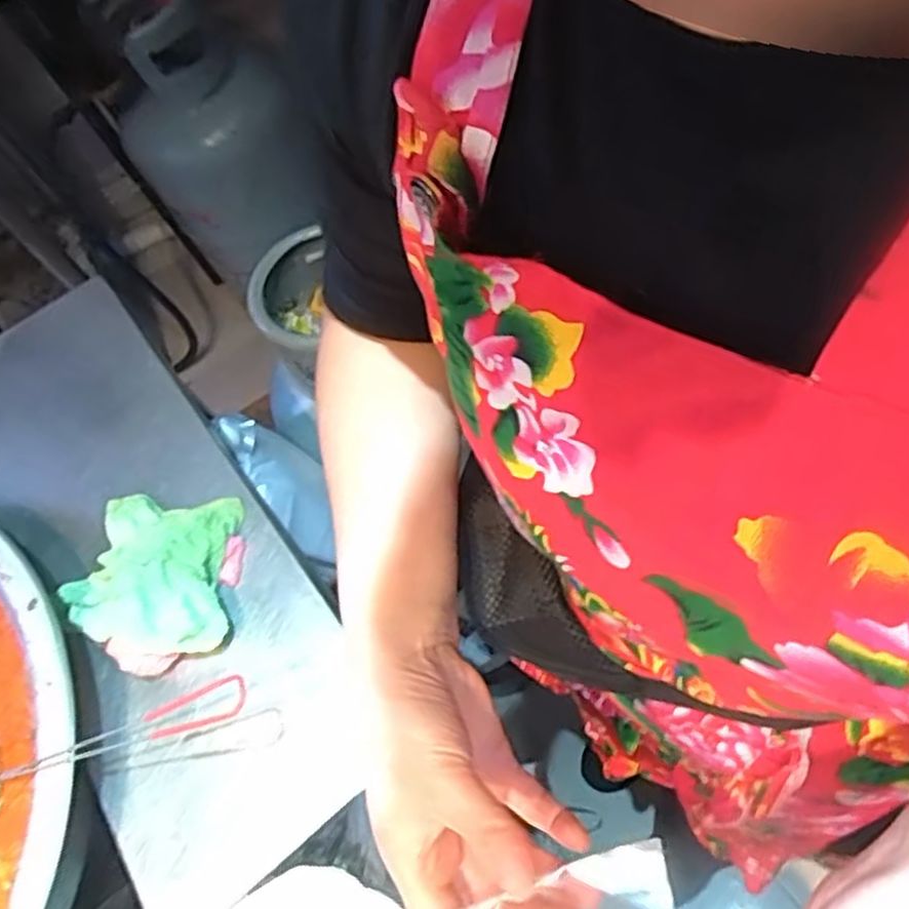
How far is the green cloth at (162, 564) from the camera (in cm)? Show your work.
Opposite edges: (57, 593), (218, 593)
Real size ~ 12.8 cm
Apparent size = 218 - 57 = 161 px
Focal length ~ 740 px
Depth = focal length * real size / apparent size = 740 * 12.8 / 161 = 58.8 cm
